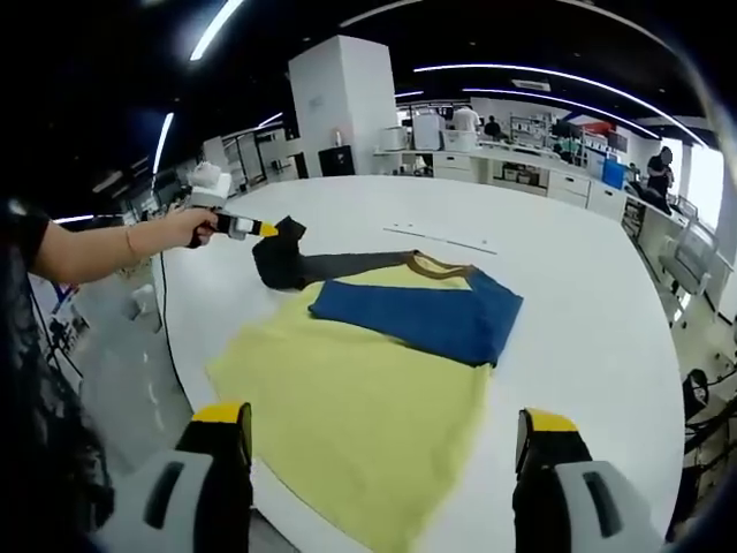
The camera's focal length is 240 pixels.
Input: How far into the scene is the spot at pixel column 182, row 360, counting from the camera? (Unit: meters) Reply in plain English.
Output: The distance between the lens and the spot at pixel column 182, row 360 is 0.321 meters.
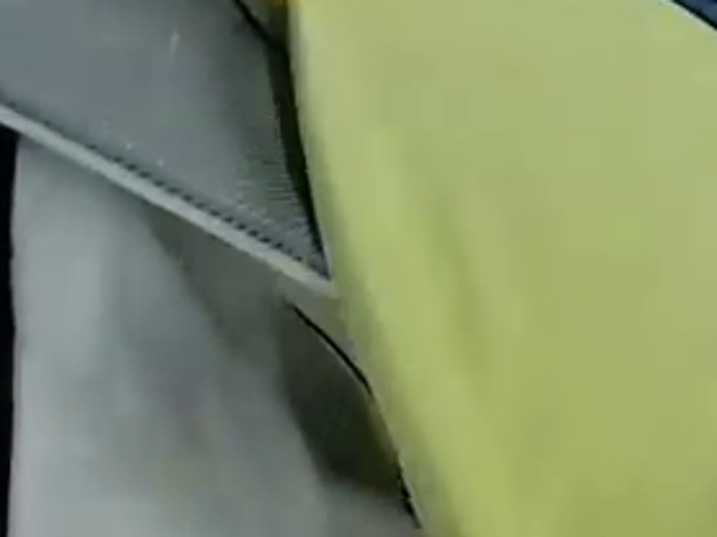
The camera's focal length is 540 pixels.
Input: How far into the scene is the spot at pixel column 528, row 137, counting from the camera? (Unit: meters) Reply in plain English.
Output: The distance between the lens and the spot at pixel column 528, row 137 is 0.173 meters.
